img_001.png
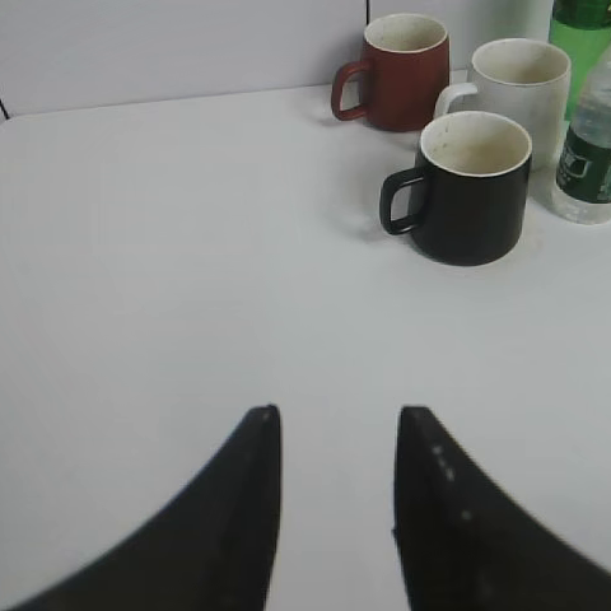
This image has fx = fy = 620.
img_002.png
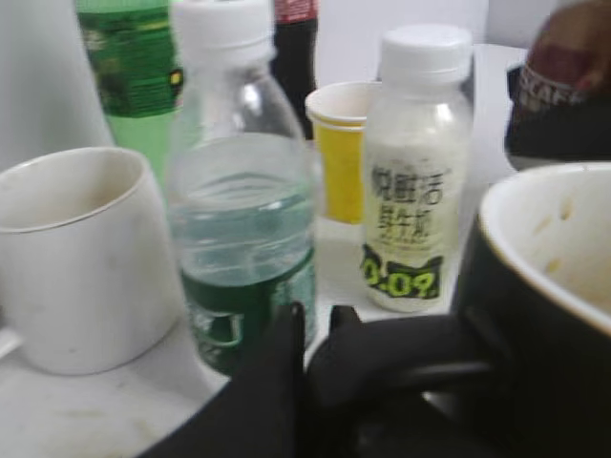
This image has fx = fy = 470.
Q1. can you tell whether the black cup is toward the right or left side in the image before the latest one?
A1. right

